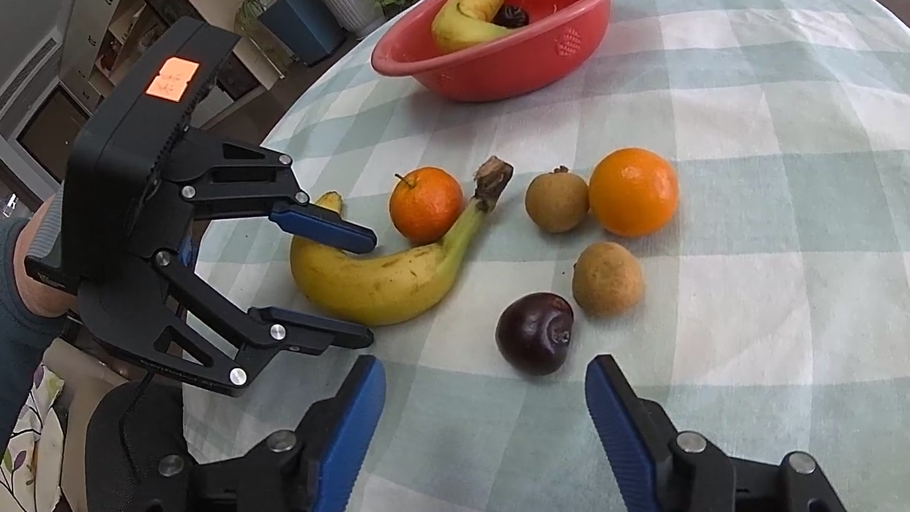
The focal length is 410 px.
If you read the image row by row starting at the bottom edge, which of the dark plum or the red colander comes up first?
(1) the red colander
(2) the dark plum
2
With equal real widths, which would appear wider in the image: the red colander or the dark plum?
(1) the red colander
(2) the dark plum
2
